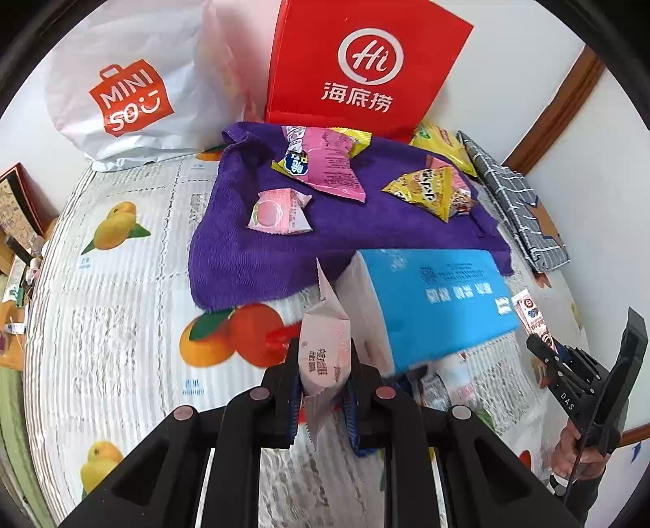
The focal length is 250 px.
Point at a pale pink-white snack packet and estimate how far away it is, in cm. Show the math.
Pixel: (326, 349)
Edge pixels: (298, 353), (350, 353)
Apparent size = 350 − 298 = 52 px
Actual size ≈ 2.0 cm
Distance = focal length × actual size ÷ apparent size = 250 × 2.0 ÷ 52 = 9.6 cm
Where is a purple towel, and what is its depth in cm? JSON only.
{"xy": [238, 265], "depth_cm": 16.8}
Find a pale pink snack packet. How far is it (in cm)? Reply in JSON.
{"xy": [276, 213], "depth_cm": 20.3}
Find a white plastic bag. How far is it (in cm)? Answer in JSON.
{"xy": [181, 88], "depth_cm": 16.9}
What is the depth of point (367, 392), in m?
0.078
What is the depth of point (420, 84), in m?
0.239
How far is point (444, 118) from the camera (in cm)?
40.4
